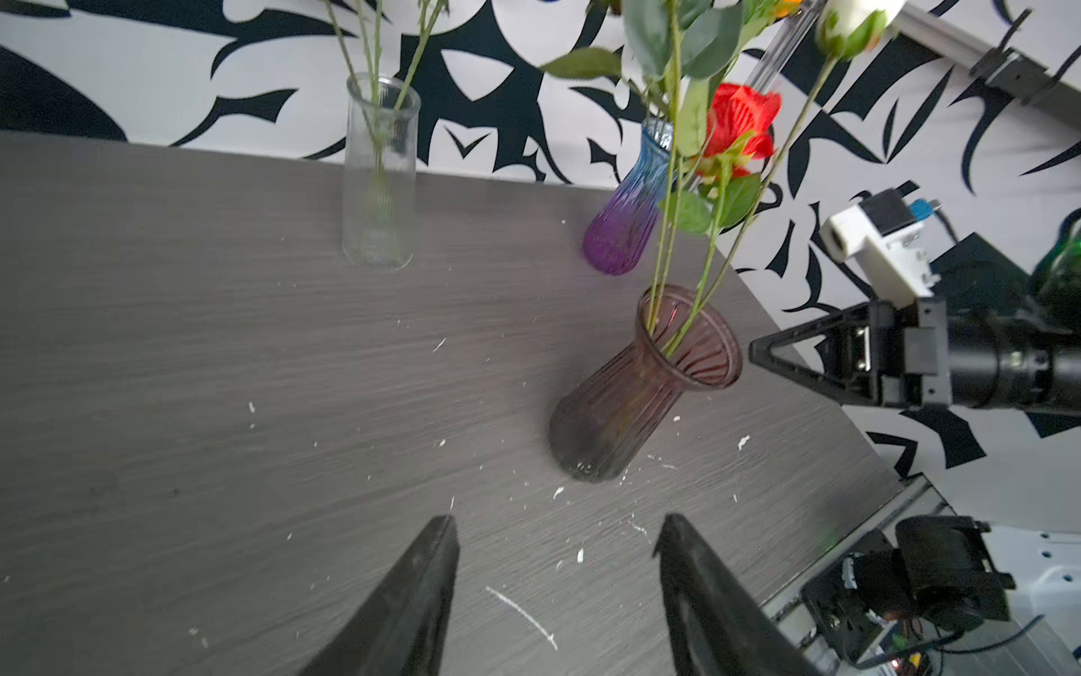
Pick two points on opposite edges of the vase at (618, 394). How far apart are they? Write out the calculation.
Physical size ≈ 23.2 cm
Edge pixels: (551, 449), (719, 313)
Size in the image = √((719 − 551)² + (449 − 313)²) = 216 px
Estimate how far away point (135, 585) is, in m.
0.269
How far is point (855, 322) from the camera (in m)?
0.263
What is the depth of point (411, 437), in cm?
39.4
